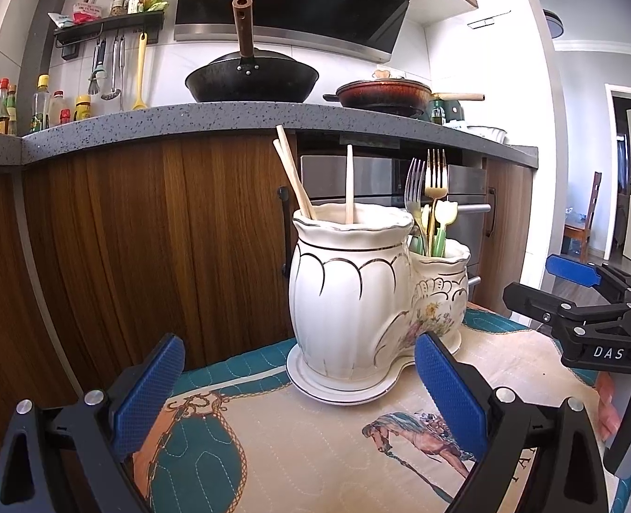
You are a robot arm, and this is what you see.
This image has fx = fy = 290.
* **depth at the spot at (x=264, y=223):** 46.4 centimetres
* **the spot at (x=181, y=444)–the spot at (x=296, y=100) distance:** 77.0 centimetres
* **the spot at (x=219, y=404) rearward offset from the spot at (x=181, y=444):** 4.6 centimetres
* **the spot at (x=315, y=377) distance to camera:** 21.7 centimetres
